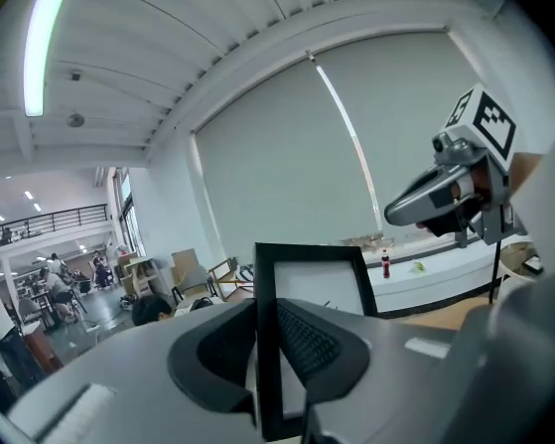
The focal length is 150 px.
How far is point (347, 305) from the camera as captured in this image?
0.409ft

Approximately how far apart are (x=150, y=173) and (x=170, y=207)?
920mm

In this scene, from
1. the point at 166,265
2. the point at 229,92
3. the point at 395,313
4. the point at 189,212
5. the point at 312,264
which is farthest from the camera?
the point at 166,265

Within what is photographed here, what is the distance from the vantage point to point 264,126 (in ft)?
4.578

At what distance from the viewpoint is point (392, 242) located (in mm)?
1245

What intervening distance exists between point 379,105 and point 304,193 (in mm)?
1050

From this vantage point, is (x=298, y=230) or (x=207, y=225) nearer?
(x=298, y=230)

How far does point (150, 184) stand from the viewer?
6.954ft

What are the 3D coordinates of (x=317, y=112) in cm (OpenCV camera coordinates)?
(37.1, -99.5, 118.4)

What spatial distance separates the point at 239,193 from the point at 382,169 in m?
1.416

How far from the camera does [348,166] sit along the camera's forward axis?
1.177m

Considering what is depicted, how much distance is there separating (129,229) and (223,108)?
4790 mm

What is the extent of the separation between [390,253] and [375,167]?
2.669 ft

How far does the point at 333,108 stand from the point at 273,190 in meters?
0.947

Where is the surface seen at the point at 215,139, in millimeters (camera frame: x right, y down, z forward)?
(-756, -1042, 1658)

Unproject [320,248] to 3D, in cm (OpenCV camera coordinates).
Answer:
(4.2, 2.6, 14.3)

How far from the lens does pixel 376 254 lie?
51.82 inches

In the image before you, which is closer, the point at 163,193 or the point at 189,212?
the point at 189,212

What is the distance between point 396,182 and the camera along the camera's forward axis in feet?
3.438

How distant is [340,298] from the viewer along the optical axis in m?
0.127

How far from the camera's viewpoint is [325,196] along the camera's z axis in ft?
4.246

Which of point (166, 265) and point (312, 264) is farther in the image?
point (166, 265)

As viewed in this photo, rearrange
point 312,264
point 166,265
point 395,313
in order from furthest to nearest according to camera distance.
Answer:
point 166,265
point 395,313
point 312,264
